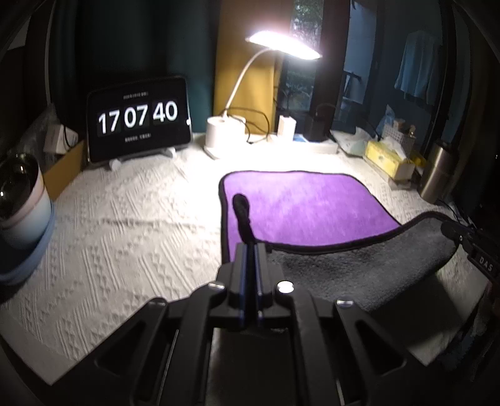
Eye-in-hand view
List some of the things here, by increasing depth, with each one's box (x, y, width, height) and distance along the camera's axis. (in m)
yellow tissue box: [365, 141, 50, 40]; 0.347 m
black tablet: [87, 77, 105, 86]; 0.350 m
white desk lamp: [204, 31, 117, 128]; 0.397 m
white power adapter: [277, 116, 19, 26]; 0.417 m
white basket: [382, 124, 34, 33]; 0.433 m
white power strip: [268, 134, 70, 20]; 0.453 m

